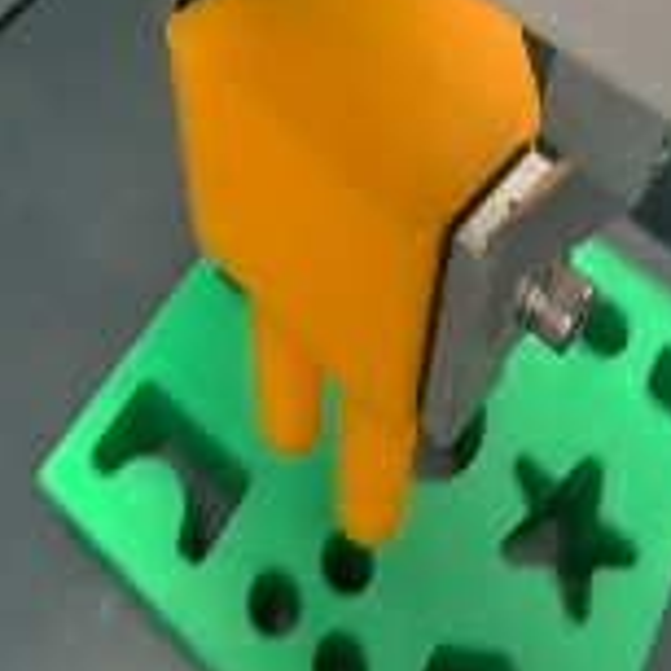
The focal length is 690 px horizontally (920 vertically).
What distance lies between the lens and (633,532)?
28.4cm

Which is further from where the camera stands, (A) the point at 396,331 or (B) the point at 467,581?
(B) the point at 467,581

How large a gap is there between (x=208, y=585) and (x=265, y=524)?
2.9 cm

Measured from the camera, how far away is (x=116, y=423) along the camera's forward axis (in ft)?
0.960

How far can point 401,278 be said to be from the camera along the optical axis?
0.125 metres

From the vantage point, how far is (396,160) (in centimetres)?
12.6

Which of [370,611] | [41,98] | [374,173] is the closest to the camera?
[374,173]

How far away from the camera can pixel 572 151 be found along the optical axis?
0.105m

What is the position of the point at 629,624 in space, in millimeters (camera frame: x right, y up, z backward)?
(115, -86, -268)

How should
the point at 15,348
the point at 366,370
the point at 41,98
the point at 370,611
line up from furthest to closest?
1. the point at 41,98
2. the point at 15,348
3. the point at 370,611
4. the point at 366,370

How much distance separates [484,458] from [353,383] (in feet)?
0.511

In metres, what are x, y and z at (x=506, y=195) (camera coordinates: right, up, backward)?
(0.029, 0.018, -0.121)

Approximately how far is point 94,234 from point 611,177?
339mm

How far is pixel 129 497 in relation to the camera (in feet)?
0.904

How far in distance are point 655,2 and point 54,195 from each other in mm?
389

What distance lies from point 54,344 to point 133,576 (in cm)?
13.7

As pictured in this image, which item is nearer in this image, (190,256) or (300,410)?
(300,410)

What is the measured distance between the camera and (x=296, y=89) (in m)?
0.136

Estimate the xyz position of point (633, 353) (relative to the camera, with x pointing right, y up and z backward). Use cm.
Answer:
(13.6, -0.6, -32.0)

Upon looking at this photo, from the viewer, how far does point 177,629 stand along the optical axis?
0.257m

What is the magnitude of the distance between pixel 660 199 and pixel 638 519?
168 millimetres

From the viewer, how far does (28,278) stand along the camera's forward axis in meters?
0.374

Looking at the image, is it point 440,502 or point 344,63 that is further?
point 440,502
